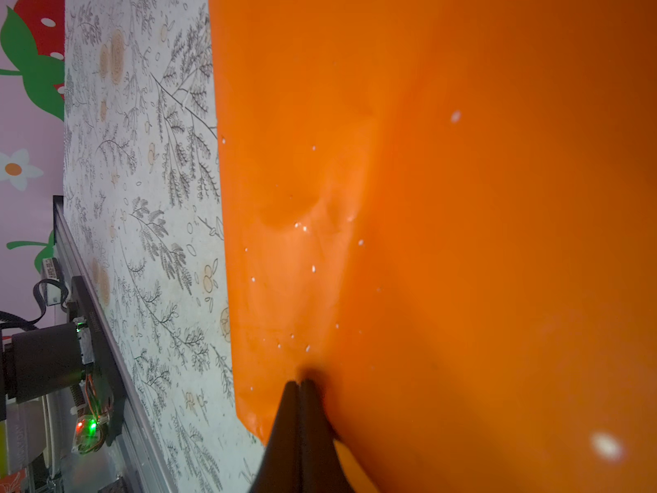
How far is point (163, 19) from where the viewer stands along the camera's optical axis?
15.2 cm

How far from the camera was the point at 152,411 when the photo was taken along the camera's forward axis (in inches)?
7.87

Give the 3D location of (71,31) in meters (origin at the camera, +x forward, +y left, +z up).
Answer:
(0.303, 0.316, 0.248)

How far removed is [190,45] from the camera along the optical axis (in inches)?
5.33

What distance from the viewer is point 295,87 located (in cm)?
8.0

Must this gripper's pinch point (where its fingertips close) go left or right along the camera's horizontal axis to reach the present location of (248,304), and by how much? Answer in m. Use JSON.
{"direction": "left", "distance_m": 0.023}

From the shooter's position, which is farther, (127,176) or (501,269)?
(127,176)

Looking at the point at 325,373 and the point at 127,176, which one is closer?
the point at 325,373

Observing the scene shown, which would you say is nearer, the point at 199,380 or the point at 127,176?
the point at 199,380

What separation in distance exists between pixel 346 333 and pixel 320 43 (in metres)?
0.076

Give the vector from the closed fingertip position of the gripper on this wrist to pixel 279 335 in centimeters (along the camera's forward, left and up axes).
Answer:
(0.7, 0.8, 1.8)

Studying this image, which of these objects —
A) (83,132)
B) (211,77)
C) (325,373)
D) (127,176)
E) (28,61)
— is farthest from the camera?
(28,61)

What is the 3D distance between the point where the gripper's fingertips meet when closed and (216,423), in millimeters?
78

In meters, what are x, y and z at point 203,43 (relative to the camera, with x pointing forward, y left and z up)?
(0.127, 0.061, 0.092)

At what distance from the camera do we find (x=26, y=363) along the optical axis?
0.747 feet

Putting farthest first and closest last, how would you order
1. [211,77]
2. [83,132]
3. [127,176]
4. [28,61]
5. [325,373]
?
[28,61], [83,132], [127,176], [211,77], [325,373]

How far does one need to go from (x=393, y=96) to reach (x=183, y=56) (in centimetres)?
13.8

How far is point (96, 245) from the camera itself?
0.923 ft

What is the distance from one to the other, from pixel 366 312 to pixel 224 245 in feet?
0.260

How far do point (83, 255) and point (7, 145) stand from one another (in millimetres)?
236

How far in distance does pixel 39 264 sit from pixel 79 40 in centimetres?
40.3

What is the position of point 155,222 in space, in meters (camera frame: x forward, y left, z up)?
(0.176, 0.117, 0.015)

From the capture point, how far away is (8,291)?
1.461 ft

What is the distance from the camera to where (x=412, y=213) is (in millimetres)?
64

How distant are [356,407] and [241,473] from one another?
88mm

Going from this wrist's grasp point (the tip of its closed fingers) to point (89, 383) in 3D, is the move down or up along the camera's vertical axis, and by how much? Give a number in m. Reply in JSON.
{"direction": "down", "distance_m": 0.084}

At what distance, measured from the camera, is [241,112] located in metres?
0.106
